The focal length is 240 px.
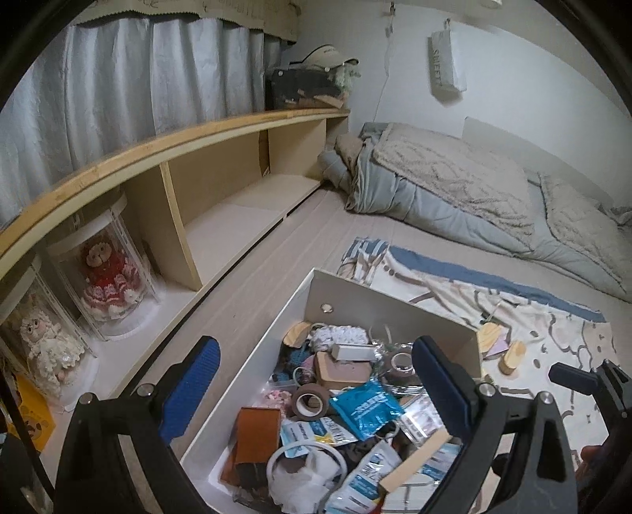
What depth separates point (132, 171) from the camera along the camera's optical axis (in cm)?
22.7

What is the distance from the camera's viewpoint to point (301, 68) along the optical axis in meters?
0.743

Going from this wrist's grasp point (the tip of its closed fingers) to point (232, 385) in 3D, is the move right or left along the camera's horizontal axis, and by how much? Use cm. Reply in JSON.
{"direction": "left", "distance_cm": 7.3}

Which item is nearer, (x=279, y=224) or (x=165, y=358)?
(x=165, y=358)

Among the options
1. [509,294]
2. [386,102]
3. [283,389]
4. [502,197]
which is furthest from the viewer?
[386,102]

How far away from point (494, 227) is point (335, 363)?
737 mm

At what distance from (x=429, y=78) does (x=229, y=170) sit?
38.13 inches

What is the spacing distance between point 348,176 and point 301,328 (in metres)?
0.633

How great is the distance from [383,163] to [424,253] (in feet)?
1.025

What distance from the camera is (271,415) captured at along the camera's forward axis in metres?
0.225

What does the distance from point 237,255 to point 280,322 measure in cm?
29.8

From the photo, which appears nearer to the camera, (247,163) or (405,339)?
(405,339)

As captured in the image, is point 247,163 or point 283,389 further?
point 247,163

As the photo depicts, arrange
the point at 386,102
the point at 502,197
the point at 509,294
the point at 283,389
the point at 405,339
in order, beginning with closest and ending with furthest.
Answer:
the point at 283,389, the point at 405,339, the point at 509,294, the point at 502,197, the point at 386,102

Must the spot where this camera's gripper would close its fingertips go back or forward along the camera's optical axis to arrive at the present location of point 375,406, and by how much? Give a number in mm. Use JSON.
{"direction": "forward", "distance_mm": 104}

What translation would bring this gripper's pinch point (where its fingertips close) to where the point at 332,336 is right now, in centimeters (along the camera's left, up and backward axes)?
(-2.5, -5.4, -19.5)

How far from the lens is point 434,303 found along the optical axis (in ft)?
1.517

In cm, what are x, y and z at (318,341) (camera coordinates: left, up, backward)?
(-0.7, -9.5, -32.5)

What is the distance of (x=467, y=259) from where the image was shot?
2.064 ft

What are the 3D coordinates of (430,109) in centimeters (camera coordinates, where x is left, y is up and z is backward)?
(-53.6, 74.6, -84.4)

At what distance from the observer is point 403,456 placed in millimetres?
204

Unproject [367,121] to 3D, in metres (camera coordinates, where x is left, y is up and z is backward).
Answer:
(-0.262, 0.726, -1.000)

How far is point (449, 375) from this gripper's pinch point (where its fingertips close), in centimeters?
7.5

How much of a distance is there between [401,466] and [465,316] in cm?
36.5

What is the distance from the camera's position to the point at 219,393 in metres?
0.307

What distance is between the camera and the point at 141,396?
61 millimetres

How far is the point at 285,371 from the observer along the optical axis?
1.002ft
